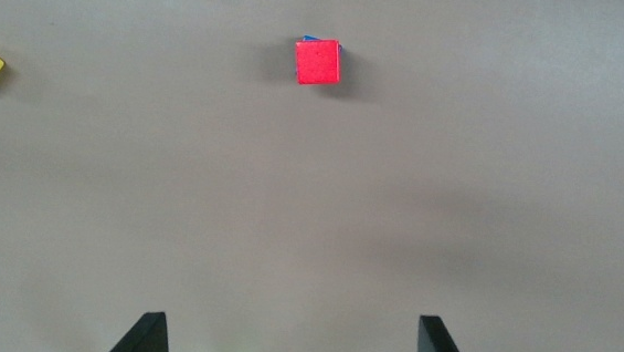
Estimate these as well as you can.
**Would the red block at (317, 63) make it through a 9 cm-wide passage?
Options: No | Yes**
Yes

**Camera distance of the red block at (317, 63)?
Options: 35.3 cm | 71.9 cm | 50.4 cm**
50.4 cm

